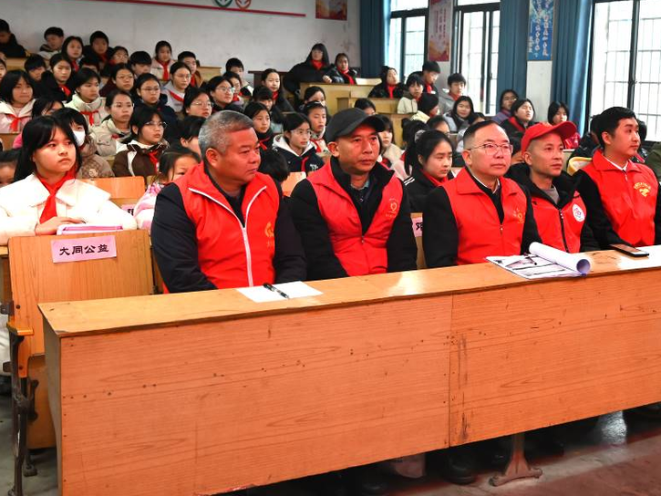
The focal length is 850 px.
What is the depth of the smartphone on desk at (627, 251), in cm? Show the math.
Edges: (610, 245), (649, 255)
True span ~ 13.4 cm
Span in the image = sqrt((649 - 610)**2 + (255 - 245)**2) = 40 px
Depth = focal length * true span / span in the image = 850 * 13.4 / 40 = 284.8 cm
